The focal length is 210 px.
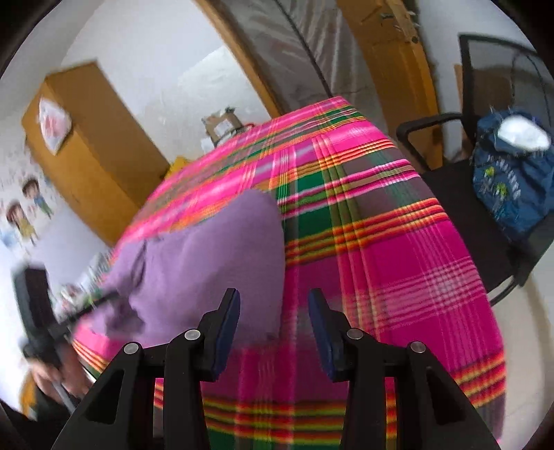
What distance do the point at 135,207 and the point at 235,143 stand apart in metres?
1.072

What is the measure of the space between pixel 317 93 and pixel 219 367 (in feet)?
5.967

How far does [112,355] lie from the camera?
22.1cm

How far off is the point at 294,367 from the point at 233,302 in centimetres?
6.6

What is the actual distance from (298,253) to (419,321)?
0.120 meters

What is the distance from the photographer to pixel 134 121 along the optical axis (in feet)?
4.178

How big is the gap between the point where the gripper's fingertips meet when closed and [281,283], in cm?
3.2

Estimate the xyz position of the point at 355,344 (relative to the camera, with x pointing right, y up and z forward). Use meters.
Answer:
(0.030, -0.041, 0.071)

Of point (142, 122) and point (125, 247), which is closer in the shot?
point (125, 247)

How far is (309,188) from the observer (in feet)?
0.839

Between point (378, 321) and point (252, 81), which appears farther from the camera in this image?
point (252, 81)

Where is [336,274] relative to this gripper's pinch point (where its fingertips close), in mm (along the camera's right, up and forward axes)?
(46, 8, 32)

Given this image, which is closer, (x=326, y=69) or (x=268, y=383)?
(x=268, y=383)

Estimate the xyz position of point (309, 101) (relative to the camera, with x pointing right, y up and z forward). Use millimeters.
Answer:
(265, 1093, 1449)

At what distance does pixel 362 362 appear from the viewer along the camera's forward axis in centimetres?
6.1

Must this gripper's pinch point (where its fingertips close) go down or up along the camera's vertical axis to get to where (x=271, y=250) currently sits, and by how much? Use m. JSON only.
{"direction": "up", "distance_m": 0.026}

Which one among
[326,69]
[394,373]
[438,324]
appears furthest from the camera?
[326,69]

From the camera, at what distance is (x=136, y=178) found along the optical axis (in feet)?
4.134

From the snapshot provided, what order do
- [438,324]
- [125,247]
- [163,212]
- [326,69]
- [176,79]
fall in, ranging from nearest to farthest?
1. [438,324]
2. [125,247]
3. [163,212]
4. [176,79]
5. [326,69]

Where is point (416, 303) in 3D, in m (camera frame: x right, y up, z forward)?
(0.091, -0.043, 0.114)

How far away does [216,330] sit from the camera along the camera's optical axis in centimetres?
8.3

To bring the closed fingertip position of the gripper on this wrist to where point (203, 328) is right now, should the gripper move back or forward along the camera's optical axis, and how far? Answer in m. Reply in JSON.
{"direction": "back", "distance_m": 0.044}

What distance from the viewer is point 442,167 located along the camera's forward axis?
0.524 meters

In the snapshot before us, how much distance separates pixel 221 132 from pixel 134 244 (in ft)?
3.942

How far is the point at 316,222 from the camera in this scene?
0.211 m

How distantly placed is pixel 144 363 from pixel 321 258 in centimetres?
15.1

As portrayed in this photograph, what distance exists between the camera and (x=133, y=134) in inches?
49.56
